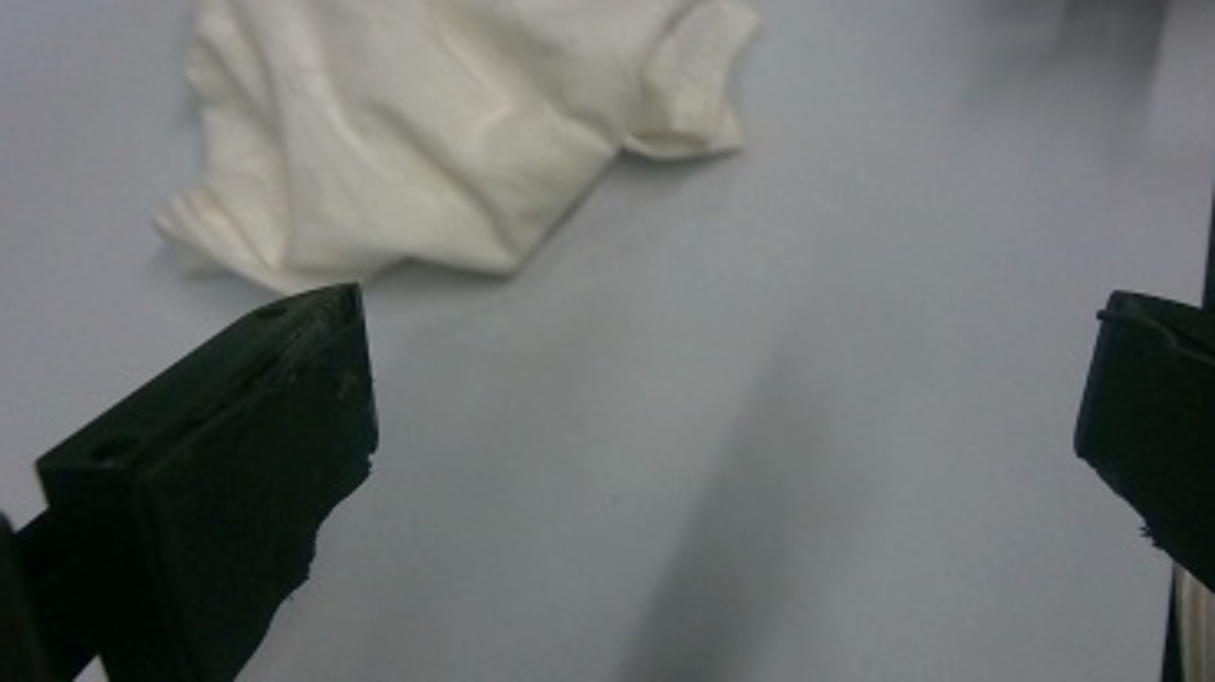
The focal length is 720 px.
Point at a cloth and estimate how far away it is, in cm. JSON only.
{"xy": [456, 74], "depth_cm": 19.5}
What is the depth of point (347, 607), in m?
0.17
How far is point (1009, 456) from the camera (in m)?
0.19
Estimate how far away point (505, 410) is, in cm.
19.1
